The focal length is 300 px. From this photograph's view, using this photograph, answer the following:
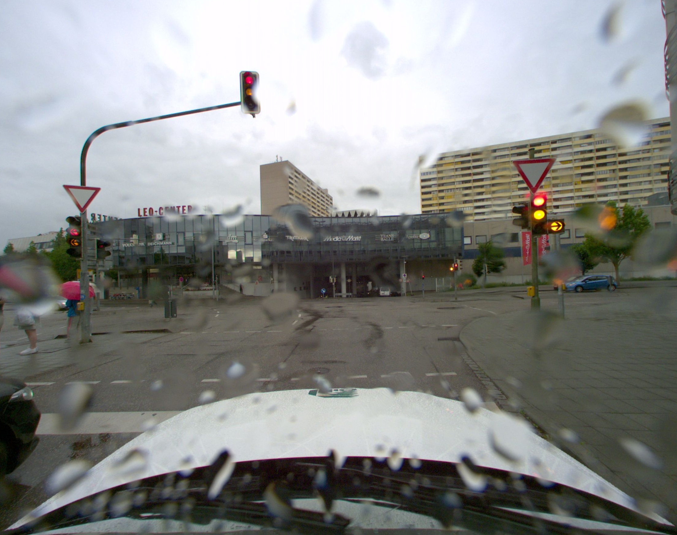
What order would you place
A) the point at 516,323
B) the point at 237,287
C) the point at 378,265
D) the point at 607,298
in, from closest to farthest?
1. the point at 516,323
2. the point at 607,298
3. the point at 237,287
4. the point at 378,265

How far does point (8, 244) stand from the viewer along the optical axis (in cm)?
6807

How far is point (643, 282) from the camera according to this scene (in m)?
35.3

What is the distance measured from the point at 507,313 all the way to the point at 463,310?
253 centimetres

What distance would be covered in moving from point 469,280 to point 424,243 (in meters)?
8.72

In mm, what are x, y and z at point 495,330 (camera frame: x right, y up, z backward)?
(4324, -1714, -8301)

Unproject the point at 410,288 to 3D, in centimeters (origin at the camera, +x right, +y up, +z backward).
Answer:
(1319, -380, -5534)

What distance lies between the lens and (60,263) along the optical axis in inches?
1991

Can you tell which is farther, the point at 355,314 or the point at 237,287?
the point at 237,287

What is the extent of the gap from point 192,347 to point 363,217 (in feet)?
140

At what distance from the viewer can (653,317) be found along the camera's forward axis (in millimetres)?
9273

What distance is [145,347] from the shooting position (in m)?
7.09

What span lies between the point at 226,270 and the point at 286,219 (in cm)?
1299

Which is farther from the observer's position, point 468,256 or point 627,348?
point 468,256

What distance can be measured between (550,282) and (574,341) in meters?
41.4

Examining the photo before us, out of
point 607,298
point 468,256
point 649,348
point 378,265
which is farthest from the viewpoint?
point 378,265

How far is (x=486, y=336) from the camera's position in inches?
290

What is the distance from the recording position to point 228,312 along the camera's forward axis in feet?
57.4

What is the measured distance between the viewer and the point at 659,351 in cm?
552

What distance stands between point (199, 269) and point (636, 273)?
6754cm

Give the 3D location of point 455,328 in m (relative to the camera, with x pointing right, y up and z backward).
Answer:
(3.47, -1.79, -8.87)

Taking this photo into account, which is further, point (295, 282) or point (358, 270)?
point (358, 270)

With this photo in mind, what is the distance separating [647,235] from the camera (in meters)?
31.0
